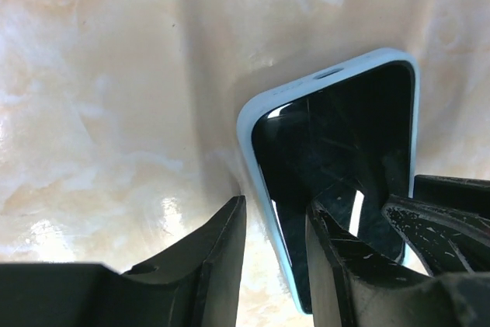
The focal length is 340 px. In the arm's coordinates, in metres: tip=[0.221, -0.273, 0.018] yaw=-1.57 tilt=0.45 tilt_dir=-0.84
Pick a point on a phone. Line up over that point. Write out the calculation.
Phone: pixel (328, 127)
Spot straight below the gripper: (272, 208)
Gap right in the image ≈ 0.022 m
Gap up in the image ≈ 0.039 m
Image right, in the arm's axes = (cos(yaw), sin(yaw)) = (cos(-1.57), sin(-1.57)) = (0.001, -1.000)
Image up, in the arm's axes = (-sin(yaw), cos(yaw)) = (1.000, 0.001)
Move = gap right * image right + gap up * image up = 0.022 * (0.001, -1.000) + 0.039 * (1.000, 0.001) = (0.039, -0.022) m
New position = tip + move = (0.221, -0.273) + (0.039, -0.022) = (0.260, -0.295) m
Length of the move = sqrt(0.039^2 + (-0.022)^2) = 0.045 m
Lined up before the move (within 0.02 m)? 0.045 >= 0.02, so no
